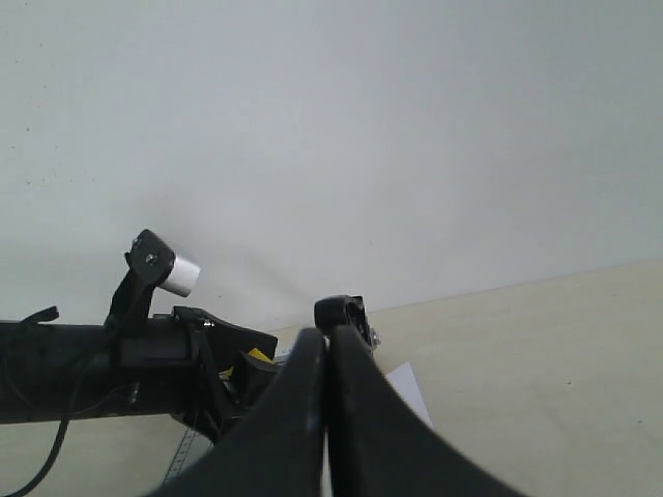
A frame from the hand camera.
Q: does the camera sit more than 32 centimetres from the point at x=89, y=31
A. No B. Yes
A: B. Yes
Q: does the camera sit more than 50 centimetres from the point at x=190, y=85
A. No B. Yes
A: B. Yes
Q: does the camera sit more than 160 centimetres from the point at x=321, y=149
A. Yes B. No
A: B. No
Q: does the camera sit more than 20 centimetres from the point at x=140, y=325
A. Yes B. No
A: A. Yes
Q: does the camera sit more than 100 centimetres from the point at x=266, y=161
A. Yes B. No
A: B. No
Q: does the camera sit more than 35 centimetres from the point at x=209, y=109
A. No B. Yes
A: B. Yes
